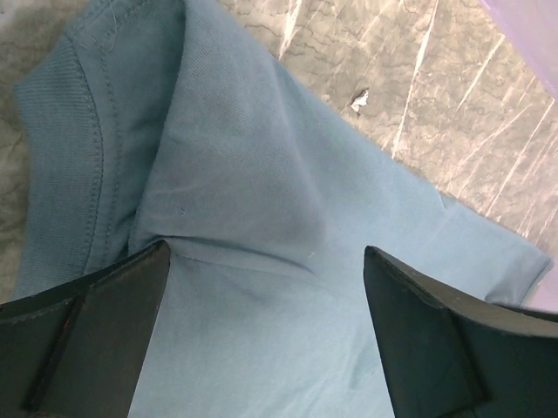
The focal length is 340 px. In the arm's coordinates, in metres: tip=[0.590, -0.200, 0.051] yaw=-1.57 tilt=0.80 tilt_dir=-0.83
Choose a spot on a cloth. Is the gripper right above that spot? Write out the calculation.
Cloth: pixel (171, 132)
Spot straight below the gripper: (240, 235)
Error right in the picture ≈ -0.030 m
Error up in the picture ≈ 0.052 m
Picture right, in the arm's axes = (cos(yaw), sin(yaw)) = (cos(-1.57), sin(-1.57)) = (0.001, -1.000)
Picture up, in the arm's axes = (-sin(yaw), cos(yaw)) = (1.000, 0.001)
Move = error right × picture right + error up × picture up = -0.030 × (0.001, -1.000) + 0.052 × (1.000, 0.001) = (0.052, 0.030) m
Target = tip + move = (0.590, -0.200) + (0.052, 0.030) = (0.642, -0.170) m
Distance to move = √(0.052² + 0.030²) = 0.060 m
Lined up (within 0.02 m)? 0.060 ≥ 0.02, so no
